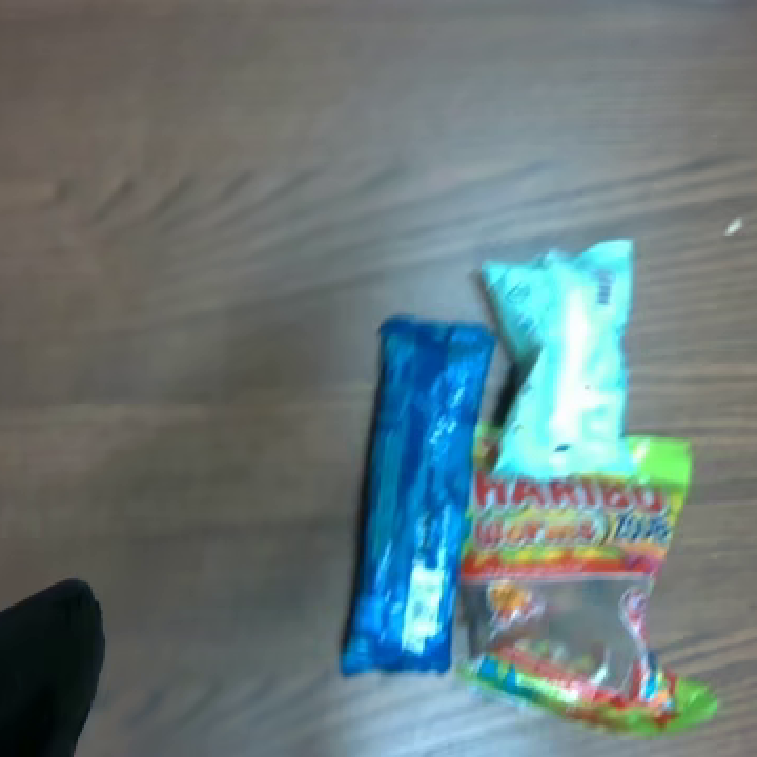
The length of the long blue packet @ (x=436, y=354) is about 18.9 cm.
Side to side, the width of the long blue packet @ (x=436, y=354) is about 5.3 cm.
